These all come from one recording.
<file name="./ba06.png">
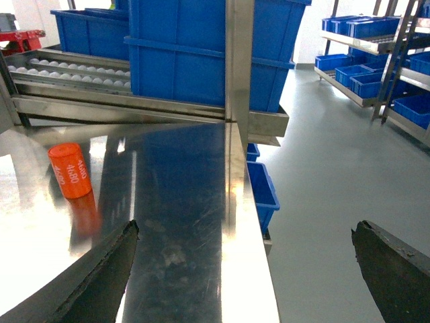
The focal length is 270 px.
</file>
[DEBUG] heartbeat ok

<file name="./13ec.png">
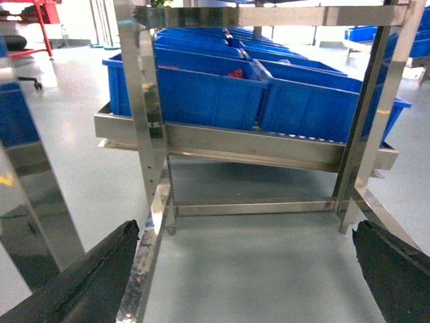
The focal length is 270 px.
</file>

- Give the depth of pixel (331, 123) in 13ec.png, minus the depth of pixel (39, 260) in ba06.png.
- 56 centimetres
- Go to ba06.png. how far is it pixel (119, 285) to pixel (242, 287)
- 25 centimetres
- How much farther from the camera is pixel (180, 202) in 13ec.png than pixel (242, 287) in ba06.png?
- 62 centimetres
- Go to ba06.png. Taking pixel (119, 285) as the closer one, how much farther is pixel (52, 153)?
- 33 centimetres
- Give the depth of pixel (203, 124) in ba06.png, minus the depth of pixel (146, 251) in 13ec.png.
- 18 centimetres
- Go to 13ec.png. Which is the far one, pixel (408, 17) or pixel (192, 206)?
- pixel (192, 206)
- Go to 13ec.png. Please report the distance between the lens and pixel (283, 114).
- 87 centimetres
